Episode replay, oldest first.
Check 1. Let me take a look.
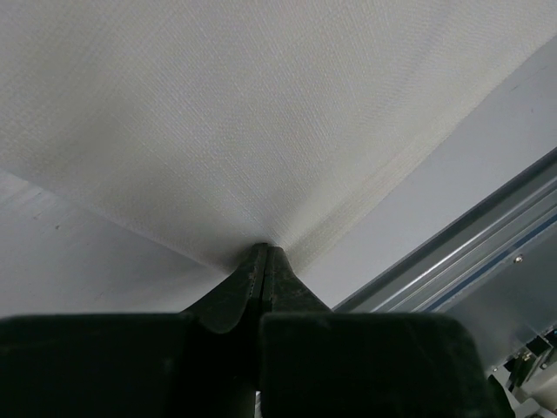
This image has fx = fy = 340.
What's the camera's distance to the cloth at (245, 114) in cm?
10.8 cm
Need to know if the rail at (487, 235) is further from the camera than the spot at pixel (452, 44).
Yes
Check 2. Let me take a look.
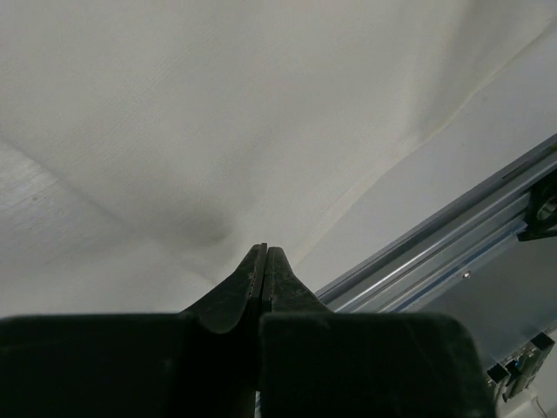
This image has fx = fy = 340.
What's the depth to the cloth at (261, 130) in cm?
15.7 cm
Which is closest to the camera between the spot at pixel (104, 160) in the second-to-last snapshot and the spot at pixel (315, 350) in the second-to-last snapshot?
The spot at pixel (315, 350) in the second-to-last snapshot
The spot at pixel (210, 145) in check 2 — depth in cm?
15.0 cm
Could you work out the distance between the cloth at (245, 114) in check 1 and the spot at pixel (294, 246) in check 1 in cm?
7.4 cm
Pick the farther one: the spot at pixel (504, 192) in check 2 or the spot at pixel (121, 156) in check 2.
The spot at pixel (504, 192) in check 2
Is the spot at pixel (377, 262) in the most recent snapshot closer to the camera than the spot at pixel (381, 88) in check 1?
No
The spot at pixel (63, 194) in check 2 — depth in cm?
13.6 cm
